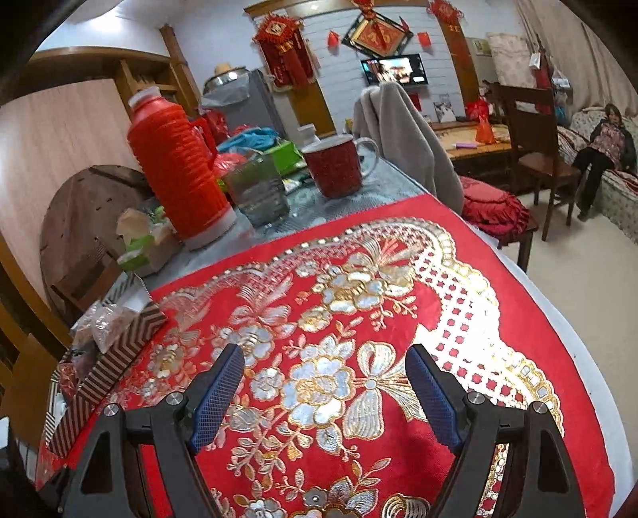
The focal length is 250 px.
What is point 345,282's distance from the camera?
0.222 metres

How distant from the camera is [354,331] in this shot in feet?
0.591

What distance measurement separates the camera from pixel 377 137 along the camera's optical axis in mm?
631

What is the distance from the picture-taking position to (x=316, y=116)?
2302mm

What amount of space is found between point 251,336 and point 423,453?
168mm

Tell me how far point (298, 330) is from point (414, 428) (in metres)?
0.119

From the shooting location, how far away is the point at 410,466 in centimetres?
9.7

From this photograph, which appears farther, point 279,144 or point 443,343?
point 279,144

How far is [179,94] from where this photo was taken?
5.708 feet

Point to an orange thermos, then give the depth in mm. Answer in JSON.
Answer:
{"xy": [175, 171], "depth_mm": 354}

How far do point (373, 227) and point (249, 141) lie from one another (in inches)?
46.08

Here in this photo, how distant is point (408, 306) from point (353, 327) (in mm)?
45

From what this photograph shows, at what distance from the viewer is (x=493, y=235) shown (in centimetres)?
65.2

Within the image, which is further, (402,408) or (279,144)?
(279,144)

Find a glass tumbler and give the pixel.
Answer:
(258, 195)

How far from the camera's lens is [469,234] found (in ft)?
0.697

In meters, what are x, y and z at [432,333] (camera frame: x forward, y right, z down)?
(0.154, 0.076, 0.035)

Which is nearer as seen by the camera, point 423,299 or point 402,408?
point 402,408

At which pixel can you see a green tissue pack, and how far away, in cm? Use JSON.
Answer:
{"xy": [140, 243], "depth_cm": 42.5}

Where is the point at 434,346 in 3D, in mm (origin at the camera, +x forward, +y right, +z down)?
(146, 75, 42)

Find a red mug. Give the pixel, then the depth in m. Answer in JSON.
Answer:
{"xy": [335, 167], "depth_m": 0.343}
